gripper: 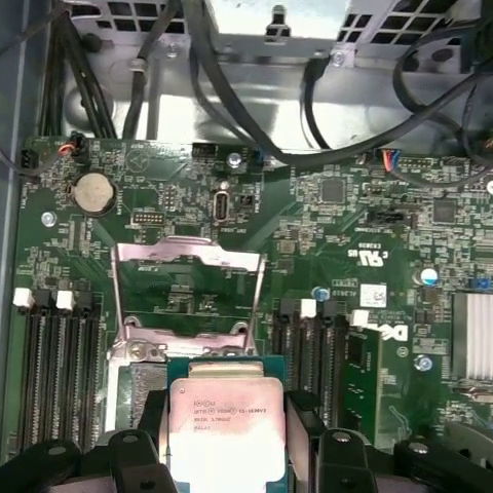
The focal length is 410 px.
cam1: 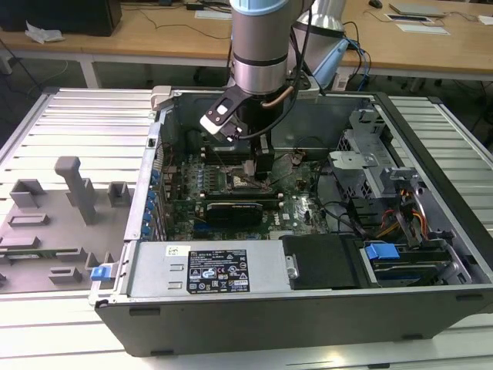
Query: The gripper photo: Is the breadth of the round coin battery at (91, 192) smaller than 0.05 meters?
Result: Yes.
